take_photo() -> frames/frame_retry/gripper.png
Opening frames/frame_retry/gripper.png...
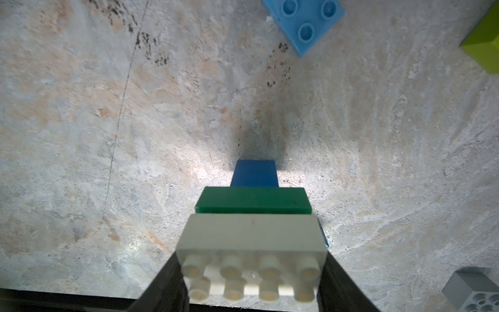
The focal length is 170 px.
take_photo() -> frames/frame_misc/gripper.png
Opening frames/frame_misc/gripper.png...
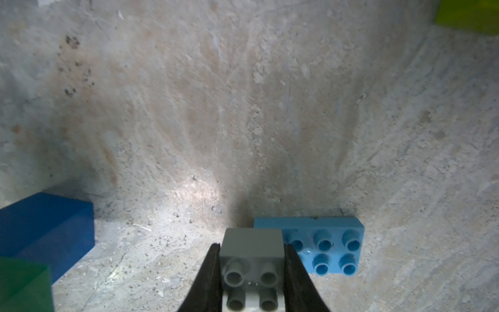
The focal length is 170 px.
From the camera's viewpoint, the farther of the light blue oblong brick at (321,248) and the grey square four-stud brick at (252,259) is the light blue oblong brick.
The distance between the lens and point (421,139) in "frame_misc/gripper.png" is 97 mm.
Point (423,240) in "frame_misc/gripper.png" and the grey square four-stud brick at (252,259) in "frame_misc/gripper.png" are 117 mm apart.
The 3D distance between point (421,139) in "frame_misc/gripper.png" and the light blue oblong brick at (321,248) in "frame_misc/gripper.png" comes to 79 mm.
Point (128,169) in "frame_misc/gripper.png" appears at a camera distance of 101 mm.
